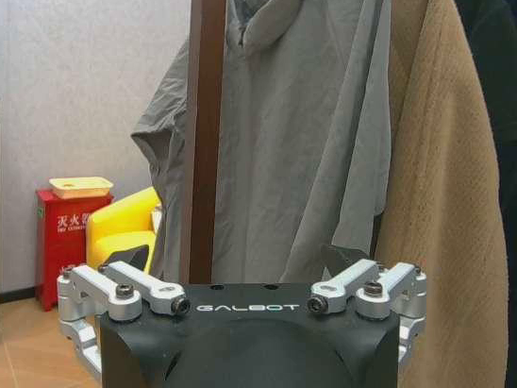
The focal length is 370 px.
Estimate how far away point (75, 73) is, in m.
1.82
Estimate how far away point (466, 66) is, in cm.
38.2
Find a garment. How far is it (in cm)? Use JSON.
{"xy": [442, 223], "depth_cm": 38.7}
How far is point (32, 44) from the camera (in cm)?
168.9
